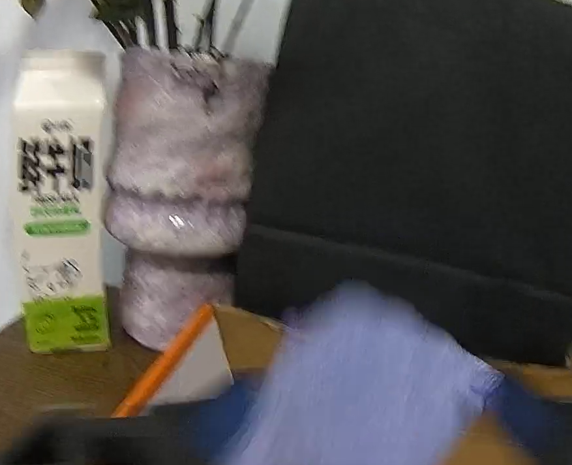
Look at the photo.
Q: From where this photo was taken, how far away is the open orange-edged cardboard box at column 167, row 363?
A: 26.4 cm.
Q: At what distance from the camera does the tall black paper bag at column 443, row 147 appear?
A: 30.1 cm.
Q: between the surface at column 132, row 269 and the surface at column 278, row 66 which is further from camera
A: The surface at column 132, row 269.
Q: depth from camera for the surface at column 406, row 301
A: 33.1 cm.
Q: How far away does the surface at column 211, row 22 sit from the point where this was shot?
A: 30.7 cm.
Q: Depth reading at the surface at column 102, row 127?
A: 33.6 cm.
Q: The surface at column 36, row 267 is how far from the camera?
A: 34.3 cm.
